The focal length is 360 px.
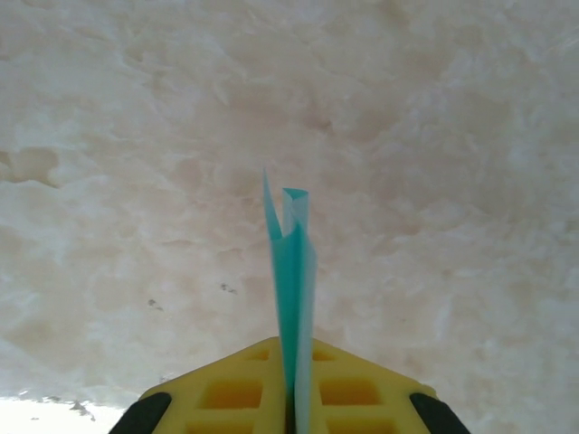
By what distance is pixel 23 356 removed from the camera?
234 millimetres

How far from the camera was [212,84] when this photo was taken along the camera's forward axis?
0.909 feet

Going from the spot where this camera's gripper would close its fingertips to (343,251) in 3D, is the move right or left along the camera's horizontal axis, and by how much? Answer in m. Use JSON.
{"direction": "right", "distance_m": 0.043}

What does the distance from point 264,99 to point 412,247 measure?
0.577 ft

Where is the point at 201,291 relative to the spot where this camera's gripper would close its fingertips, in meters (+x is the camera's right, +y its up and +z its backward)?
(-0.066, -0.017, -0.171)

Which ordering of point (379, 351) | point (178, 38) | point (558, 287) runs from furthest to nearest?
point (558, 287) → point (379, 351) → point (178, 38)

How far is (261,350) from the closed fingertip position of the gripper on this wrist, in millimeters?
10

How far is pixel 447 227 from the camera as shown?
31.9cm

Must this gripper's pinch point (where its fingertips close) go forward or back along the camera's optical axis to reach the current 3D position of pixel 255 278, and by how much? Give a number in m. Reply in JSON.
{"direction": "forward", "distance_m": 0.181}

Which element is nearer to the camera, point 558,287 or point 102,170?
point 102,170

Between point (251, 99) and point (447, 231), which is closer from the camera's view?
point (251, 99)

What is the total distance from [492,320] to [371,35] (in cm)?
28.0

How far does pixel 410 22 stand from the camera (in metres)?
0.325

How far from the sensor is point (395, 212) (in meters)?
0.307

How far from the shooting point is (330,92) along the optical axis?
0.301 m

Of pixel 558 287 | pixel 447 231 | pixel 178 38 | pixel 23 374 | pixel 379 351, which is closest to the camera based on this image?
pixel 23 374

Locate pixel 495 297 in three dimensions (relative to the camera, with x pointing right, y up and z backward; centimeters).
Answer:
(19.0, -7.1, -32.5)

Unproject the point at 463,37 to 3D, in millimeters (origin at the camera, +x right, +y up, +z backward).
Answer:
(167, 176, -338)

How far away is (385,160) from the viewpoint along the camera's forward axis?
30.9cm

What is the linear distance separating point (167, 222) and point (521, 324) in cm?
32.9

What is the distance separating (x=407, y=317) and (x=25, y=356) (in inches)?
11.21

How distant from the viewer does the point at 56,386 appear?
0.237 m

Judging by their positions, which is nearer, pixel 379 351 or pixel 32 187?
pixel 32 187

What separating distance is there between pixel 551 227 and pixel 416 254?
15.4 centimetres

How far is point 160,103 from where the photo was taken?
10.50 inches

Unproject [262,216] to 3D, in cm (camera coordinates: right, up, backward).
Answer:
(-2.1, 0.3, -27.9)

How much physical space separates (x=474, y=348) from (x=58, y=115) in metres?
0.386
